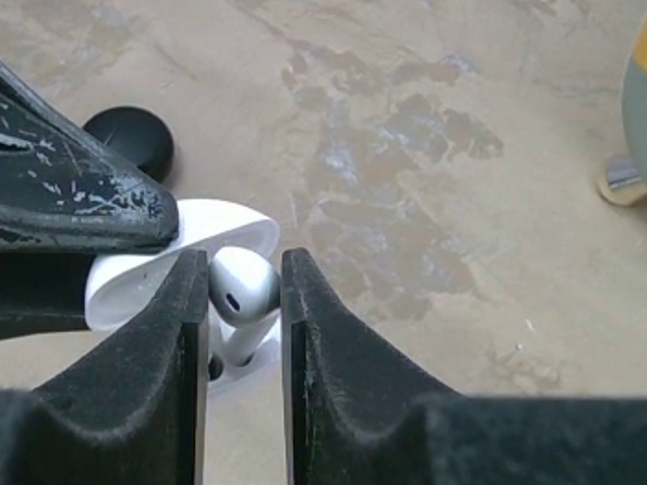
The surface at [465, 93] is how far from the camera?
The surface at [465, 93] sits about 41.2 cm away.
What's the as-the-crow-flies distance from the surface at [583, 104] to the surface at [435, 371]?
Roughly 18.7 cm.
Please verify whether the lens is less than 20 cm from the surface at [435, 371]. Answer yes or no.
no
